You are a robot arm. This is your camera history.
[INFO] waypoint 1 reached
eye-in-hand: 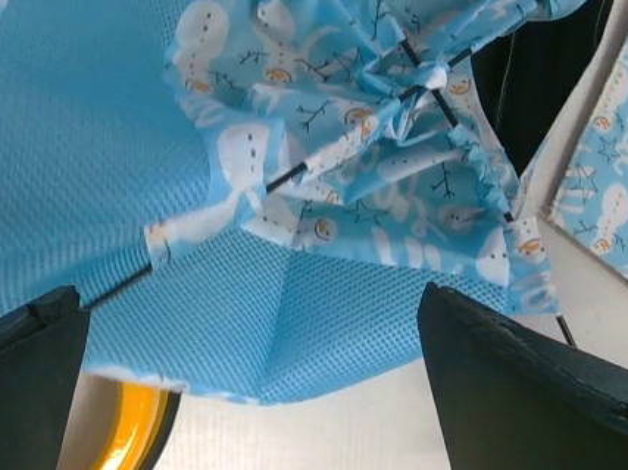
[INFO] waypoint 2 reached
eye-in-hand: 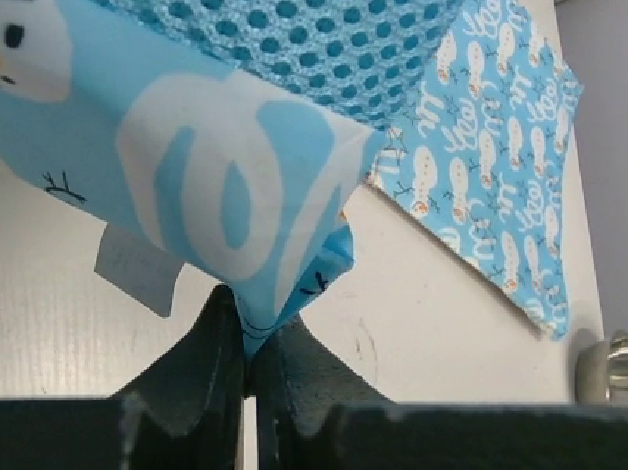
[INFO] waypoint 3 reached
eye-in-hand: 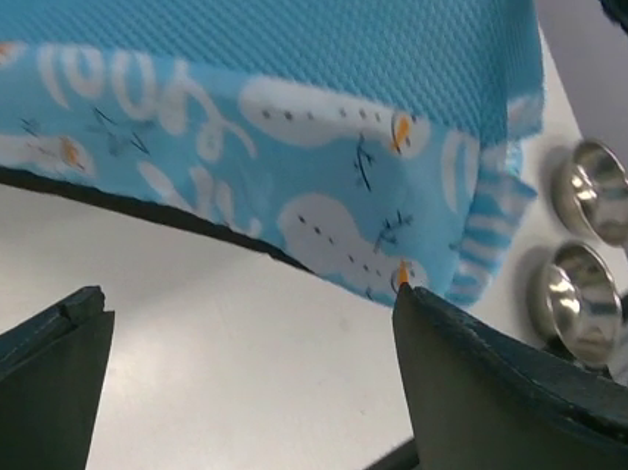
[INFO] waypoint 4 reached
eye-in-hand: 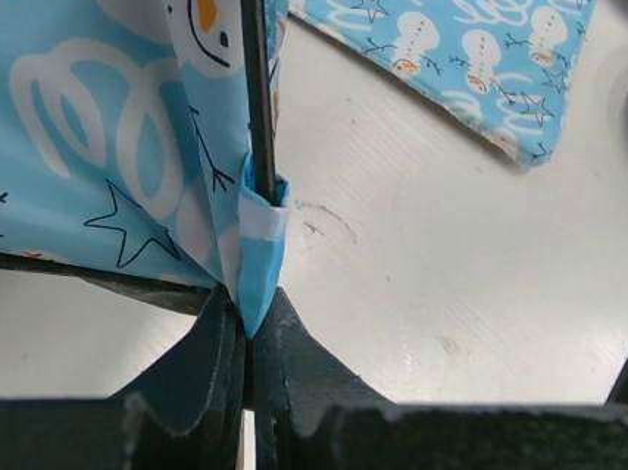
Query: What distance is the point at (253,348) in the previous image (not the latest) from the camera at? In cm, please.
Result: The distance between the lens and the point at (253,348) in the previous image (not the latest) is 44 cm.
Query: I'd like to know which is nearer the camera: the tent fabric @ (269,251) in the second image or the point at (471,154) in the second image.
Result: For the tent fabric @ (269,251) in the second image versus the point at (471,154) in the second image, closer to the camera is the tent fabric @ (269,251) in the second image.
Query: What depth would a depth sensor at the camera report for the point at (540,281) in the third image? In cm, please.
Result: Seen from the camera, the point at (540,281) in the third image lies at a depth of 65 cm.
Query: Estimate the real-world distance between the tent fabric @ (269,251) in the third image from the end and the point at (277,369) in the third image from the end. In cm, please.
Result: The point at (277,369) in the third image from the end lies at a distance from the tent fabric @ (269,251) in the third image from the end of about 2 cm.
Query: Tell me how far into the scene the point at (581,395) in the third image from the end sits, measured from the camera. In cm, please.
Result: The estimated depth of the point at (581,395) in the third image from the end from the camera is 67 cm.
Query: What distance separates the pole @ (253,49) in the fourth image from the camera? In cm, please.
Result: Seen from the camera, the pole @ (253,49) in the fourth image lies at a depth of 11 cm.
